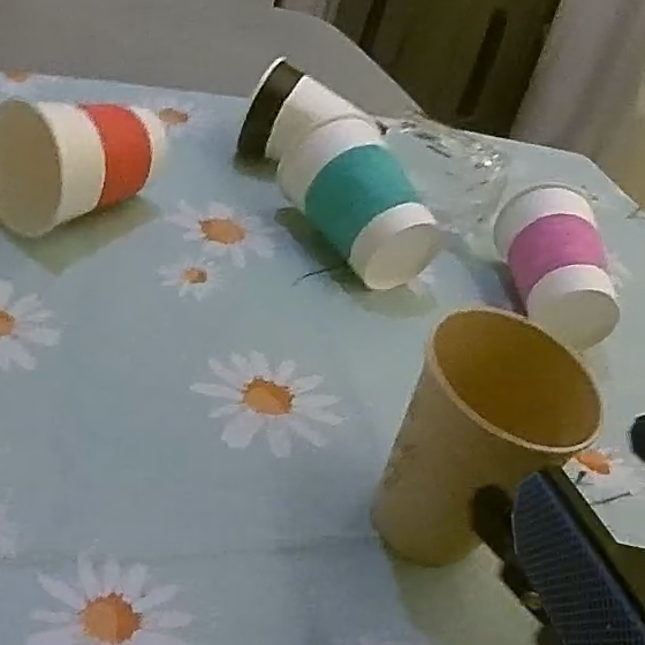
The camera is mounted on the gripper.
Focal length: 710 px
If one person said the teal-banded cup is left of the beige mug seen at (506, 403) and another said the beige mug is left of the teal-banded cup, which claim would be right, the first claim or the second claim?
the first claim
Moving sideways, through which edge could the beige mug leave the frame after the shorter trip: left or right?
right
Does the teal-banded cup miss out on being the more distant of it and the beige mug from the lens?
no
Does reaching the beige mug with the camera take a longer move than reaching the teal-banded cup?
no
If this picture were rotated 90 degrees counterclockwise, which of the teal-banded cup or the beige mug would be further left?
the teal-banded cup
